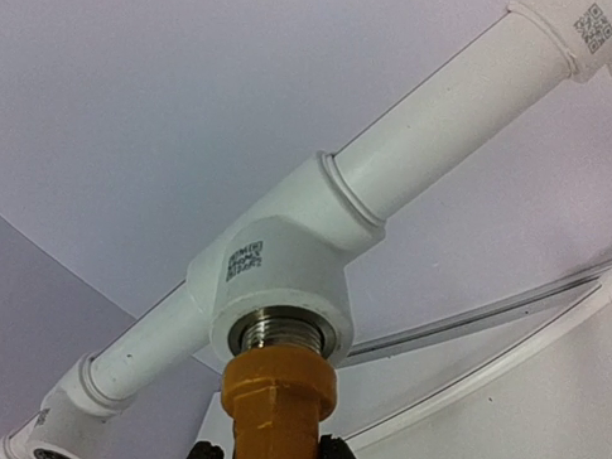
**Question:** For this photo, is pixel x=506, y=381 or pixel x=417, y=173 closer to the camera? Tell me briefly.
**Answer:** The closer one is pixel x=417, y=173.

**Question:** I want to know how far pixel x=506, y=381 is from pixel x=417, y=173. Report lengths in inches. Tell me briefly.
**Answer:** I'd say 16.9 inches.

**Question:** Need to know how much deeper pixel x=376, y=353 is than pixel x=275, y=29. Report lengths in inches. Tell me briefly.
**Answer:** About 11.3 inches.

